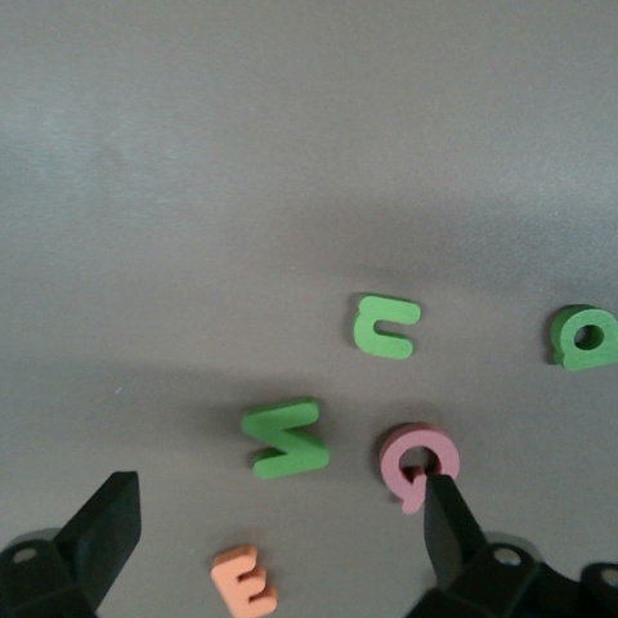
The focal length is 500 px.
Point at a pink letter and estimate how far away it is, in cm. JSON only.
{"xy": [419, 461], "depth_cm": 21.5}
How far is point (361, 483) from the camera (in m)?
0.22
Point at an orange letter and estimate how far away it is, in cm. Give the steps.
Location: (245, 580)
Opposite edges: (221, 595), (267, 572)
Apparent span = √((267 - 221)² + (595 - 572)²) = 51 px
Actual span ≈ 2.2 cm
Distance = focal length × actual span / apparent span = 500 × 2.2 / 51 = 21.6 cm
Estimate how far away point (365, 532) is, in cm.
22.4
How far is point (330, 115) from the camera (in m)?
0.18
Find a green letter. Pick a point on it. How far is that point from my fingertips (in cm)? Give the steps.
Where the fingertips would meet: at (281, 503), depth ≈ 16.4 cm
Green letter: at (287, 440), depth ≈ 20.5 cm
Ahead = object depth - fingertip depth = 20.5 - 16.4 = 4.1 cm
Right of the fingertips ≈ 0.0 cm
Down from the fingertips ≈ -1.0 cm
Distance = √(ahead² + right² + down²) = √(4.1² + 0.0² + (-1.0)²) = 4.2 cm
